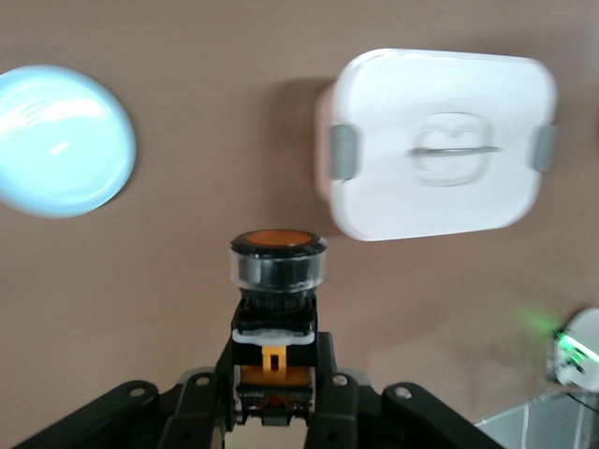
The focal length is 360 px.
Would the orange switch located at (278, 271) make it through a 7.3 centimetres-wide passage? Yes.
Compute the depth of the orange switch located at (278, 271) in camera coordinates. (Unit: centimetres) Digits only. 12.0
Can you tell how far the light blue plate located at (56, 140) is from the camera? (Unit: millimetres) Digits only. 478
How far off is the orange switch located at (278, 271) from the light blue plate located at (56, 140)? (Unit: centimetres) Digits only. 49.6
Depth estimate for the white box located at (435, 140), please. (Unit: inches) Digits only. 18.5
